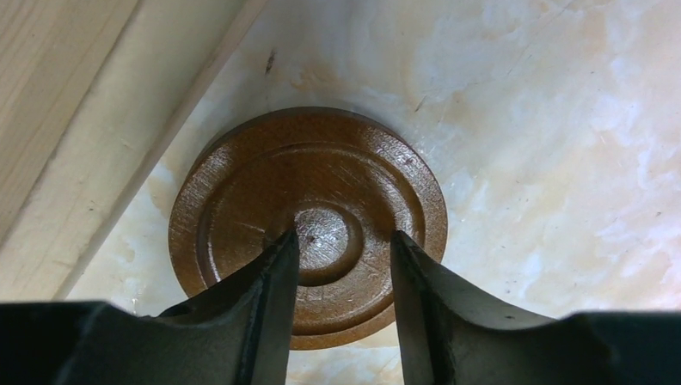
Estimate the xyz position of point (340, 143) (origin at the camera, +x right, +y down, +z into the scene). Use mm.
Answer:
(0, -18, 132)

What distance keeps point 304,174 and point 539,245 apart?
12.0 cm

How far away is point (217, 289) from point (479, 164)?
0.114 metres

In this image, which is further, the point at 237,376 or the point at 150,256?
the point at 150,256

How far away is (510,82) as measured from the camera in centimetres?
14.1

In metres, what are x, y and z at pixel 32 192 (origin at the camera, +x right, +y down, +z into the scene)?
(-0.070, 0.000, 0.084)

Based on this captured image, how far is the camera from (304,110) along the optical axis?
13.0 centimetres

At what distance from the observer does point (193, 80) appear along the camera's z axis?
0.259 feet

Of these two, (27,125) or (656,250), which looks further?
(656,250)

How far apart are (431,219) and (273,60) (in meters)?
0.084

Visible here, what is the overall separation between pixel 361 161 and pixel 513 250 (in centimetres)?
9.3

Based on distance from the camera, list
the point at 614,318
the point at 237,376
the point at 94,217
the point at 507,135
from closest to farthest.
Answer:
the point at 614,318, the point at 237,376, the point at 94,217, the point at 507,135

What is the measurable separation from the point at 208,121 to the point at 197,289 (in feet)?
0.219

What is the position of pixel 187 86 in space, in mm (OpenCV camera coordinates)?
(-33, -23, 79)

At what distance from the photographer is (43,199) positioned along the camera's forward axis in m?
0.084

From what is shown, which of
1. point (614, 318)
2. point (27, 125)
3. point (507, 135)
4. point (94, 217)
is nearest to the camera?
point (614, 318)

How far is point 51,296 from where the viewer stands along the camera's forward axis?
0.096 m

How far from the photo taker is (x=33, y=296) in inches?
3.73

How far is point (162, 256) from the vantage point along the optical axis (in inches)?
6.02

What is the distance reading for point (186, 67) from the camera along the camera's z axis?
0.077 m

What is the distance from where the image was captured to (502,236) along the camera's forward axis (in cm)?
17.1

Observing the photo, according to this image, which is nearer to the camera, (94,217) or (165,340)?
(165,340)
